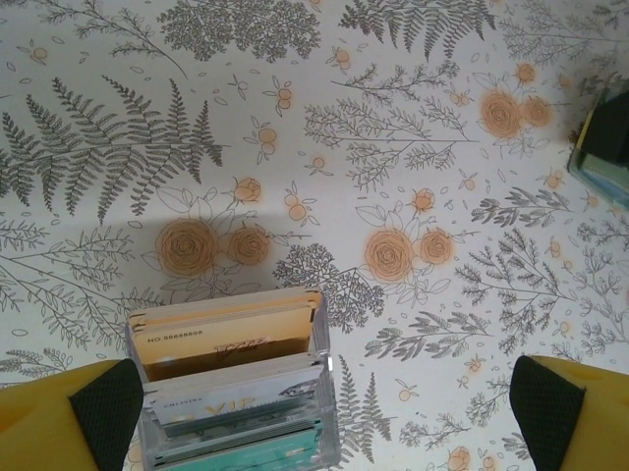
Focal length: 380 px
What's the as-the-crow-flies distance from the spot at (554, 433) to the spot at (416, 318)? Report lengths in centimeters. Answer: They're about 21.7 cm apart.
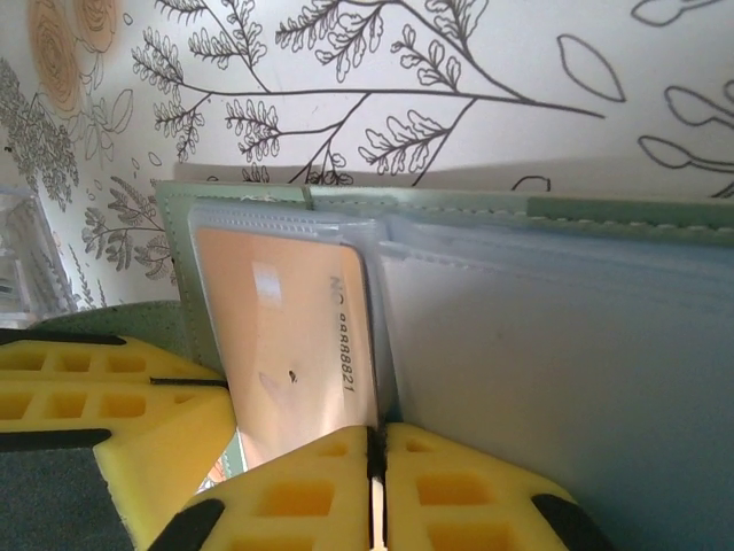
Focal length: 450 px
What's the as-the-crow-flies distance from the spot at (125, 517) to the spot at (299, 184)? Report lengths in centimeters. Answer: They're about 8.4 cm apart.
